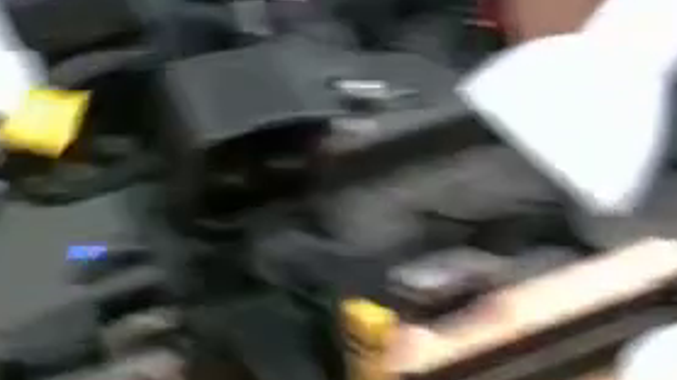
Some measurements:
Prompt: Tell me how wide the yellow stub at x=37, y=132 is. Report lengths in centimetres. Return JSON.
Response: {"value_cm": 2.7}

